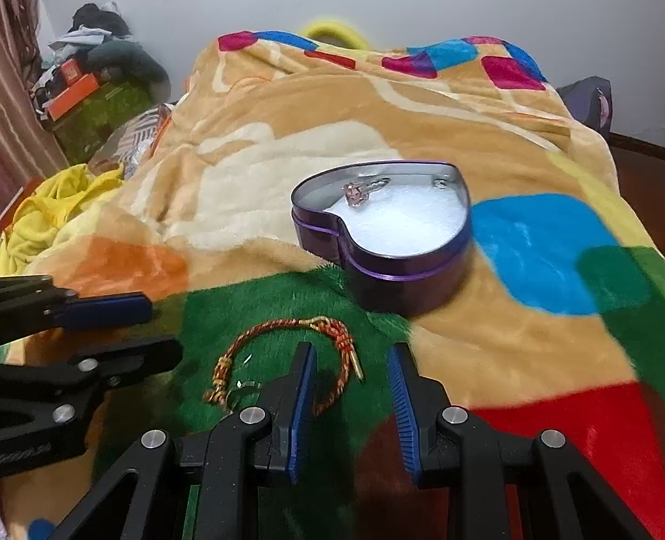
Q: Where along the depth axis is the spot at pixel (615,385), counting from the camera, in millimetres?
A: approx. 96 millimetres
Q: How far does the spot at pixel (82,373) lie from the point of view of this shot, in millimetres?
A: approx. 91 millimetres
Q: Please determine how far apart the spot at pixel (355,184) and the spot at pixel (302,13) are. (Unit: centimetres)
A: approx. 136.5 centimetres
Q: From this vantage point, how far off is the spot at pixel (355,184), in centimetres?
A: approx. 19.3 centimetres
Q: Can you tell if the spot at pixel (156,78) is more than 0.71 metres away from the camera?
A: yes
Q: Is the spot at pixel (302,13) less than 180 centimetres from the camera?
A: yes
